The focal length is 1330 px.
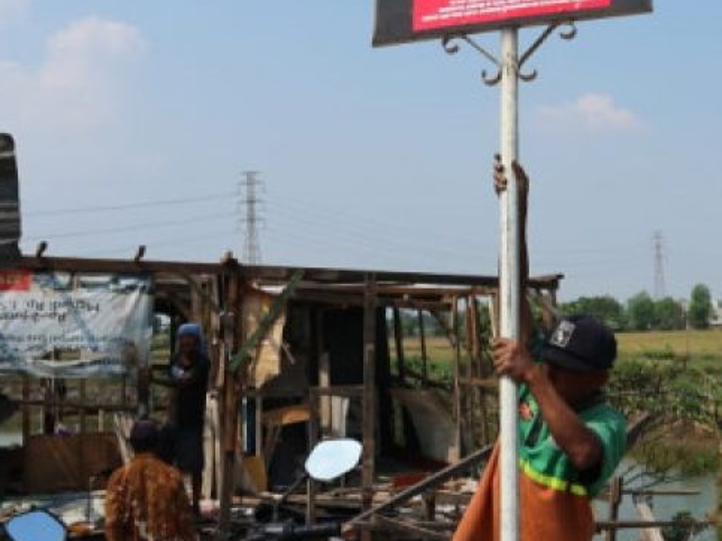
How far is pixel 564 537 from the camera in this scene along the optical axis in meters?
4.72

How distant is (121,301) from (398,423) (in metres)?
4.95

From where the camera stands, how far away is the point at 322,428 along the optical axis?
14.4m

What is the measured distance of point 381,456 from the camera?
15.6 m

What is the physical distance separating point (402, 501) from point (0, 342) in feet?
13.4

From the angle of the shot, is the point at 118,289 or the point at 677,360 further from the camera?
the point at 677,360

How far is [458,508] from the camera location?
12126 millimetres

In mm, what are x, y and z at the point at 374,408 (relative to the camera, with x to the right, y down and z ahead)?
(142, 1345, 13033)

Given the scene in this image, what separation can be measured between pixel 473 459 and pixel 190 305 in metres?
4.82

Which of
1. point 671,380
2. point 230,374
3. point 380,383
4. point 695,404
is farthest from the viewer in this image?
point 671,380

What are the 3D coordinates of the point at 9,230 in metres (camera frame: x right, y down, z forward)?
(-1.92, -0.22, 7.61)

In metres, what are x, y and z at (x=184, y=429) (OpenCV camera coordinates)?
(-1.58, 1.44, 12.33)

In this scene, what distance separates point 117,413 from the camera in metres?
13.0

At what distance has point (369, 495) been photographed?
1246cm

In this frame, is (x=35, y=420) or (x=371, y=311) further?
(x=35, y=420)

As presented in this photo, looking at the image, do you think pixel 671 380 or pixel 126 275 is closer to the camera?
pixel 126 275

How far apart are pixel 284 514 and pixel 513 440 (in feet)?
24.8

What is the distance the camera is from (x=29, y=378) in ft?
41.7

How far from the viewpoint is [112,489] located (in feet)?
24.8

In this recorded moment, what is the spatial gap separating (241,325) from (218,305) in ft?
1.25

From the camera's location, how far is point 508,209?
4.56m

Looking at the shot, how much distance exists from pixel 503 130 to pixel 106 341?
327 inches

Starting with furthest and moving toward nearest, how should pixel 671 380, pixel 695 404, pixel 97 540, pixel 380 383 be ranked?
pixel 671 380 > pixel 695 404 > pixel 380 383 > pixel 97 540
